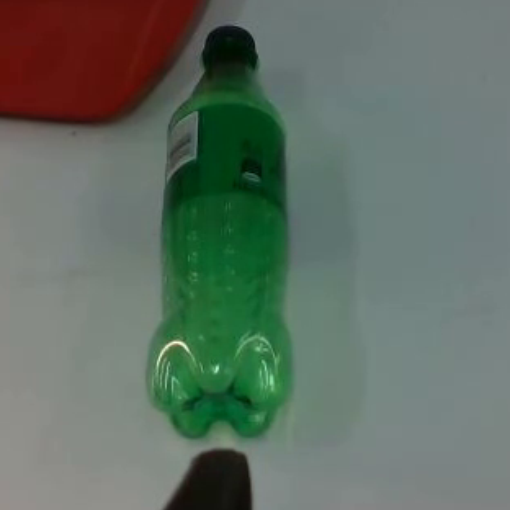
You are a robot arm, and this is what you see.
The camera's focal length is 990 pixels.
Q: On screen, must the bottle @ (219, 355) move down or up to reach the black cap @ (229, 44)?
A: up
Q: width of the bottle more than 30 millimetres? (yes/no)
A: yes
